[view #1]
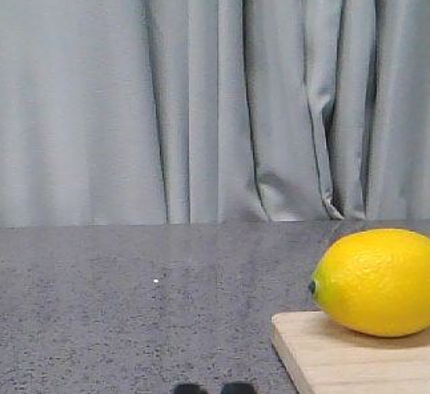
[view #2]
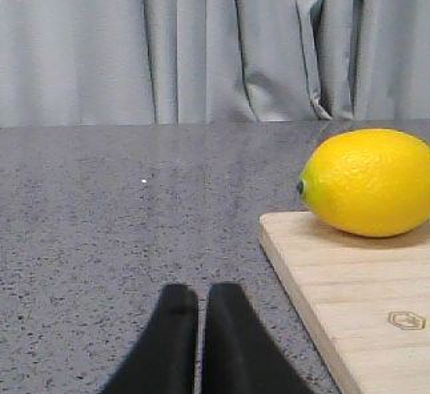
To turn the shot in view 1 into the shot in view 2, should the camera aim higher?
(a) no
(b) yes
(a)
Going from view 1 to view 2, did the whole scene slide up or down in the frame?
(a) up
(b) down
(a)
